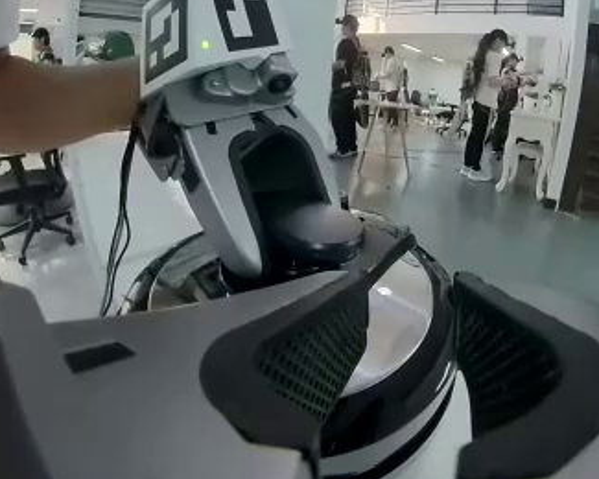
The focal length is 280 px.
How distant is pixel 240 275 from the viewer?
17.8 cm

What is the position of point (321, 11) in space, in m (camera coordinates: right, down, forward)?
(0.014, -0.660, 0.666)

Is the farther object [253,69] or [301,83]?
[301,83]

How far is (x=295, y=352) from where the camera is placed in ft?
0.302

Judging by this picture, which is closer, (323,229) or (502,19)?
(323,229)

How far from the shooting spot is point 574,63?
1053 millimetres

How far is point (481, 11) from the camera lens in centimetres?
372.0

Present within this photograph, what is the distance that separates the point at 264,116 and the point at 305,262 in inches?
4.22

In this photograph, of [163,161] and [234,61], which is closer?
[234,61]

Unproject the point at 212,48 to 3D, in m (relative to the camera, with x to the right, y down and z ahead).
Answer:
(-0.055, -0.096, 0.135)

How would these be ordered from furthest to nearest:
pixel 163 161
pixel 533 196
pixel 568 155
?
pixel 533 196 > pixel 568 155 > pixel 163 161

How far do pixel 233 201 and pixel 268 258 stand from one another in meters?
0.037

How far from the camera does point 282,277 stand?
18.4 centimetres

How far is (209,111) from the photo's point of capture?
16.6 centimetres

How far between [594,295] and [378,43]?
723.0 cm

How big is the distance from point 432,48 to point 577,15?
519.1 cm

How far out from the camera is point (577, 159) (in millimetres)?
1349

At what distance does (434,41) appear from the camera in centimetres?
486.4

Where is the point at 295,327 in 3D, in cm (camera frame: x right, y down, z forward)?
(-0.2, 2.6, 9.0)

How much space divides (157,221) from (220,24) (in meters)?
1.102

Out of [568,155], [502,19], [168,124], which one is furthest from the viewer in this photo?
[502,19]

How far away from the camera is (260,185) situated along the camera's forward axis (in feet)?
0.766

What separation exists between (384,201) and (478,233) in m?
0.782
